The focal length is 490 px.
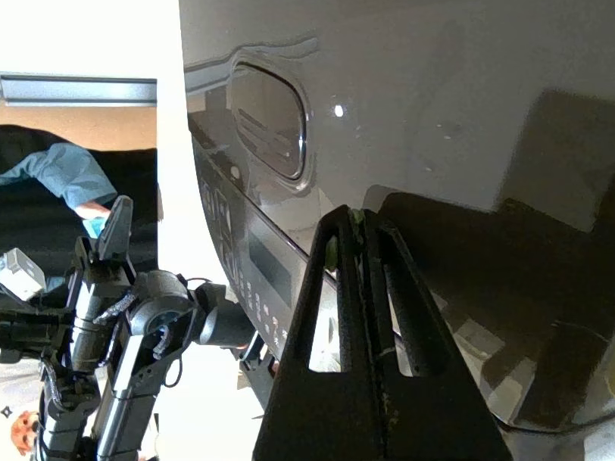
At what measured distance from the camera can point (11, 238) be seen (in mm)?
1098

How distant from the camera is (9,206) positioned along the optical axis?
1091 mm

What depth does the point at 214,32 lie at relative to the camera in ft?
0.733

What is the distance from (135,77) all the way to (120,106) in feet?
0.260

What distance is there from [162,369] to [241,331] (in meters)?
0.104

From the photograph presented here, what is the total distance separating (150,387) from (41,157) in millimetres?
761

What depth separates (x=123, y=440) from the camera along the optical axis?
58.2cm

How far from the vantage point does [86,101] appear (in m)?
1.145

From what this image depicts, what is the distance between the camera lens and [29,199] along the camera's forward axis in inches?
43.64

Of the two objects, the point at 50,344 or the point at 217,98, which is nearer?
the point at 217,98

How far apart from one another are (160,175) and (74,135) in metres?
0.217

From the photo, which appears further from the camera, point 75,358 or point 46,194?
point 46,194

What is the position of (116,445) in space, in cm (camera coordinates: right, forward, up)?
(-22.9, 57.7, -25.8)

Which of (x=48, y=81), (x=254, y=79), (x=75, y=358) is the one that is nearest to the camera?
(x=254, y=79)

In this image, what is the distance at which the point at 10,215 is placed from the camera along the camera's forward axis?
1090mm

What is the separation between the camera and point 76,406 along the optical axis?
0.552m

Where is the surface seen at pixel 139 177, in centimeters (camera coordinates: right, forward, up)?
(-41.7, 122.6, 13.2)

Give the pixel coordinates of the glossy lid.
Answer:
(469, 88)
